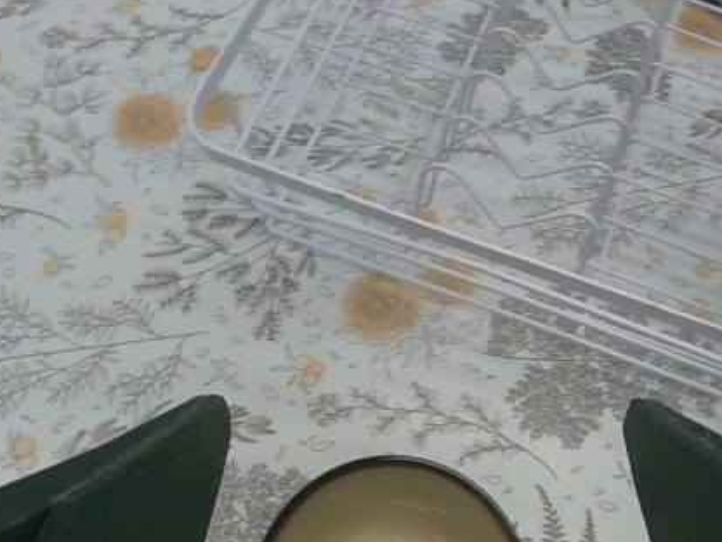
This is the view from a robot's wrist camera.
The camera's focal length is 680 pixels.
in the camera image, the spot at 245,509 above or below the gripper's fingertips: Below
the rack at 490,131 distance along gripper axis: 11 inches
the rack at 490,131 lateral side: Right
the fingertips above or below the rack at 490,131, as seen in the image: Below
